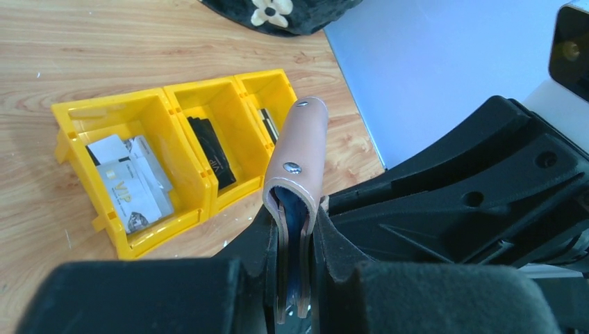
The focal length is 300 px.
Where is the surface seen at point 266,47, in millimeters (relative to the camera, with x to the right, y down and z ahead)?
(-73, -268, 655)

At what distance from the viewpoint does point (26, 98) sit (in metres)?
0.340

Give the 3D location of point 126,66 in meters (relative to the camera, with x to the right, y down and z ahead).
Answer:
(-0.251, -0.150, 0.430)

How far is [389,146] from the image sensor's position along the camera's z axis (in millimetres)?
921

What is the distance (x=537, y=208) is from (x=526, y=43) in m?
0.717

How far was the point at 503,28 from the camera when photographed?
667 millimetres

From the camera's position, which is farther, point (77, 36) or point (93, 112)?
point (77, 36)

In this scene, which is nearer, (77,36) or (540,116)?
(540,116)

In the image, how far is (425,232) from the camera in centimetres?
15.3

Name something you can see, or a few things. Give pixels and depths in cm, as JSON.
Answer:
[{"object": "card holder", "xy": [302, 146], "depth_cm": 12.4}]

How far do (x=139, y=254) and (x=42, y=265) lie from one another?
0.298 feet

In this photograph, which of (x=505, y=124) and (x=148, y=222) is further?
(x=148, y=222)

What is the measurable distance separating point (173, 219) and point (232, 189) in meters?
0.094

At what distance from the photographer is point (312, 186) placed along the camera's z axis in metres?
0.109

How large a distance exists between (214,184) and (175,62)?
240mm

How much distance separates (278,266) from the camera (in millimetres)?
73

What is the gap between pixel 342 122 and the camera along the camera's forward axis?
0.777m

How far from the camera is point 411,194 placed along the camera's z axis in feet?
0.539
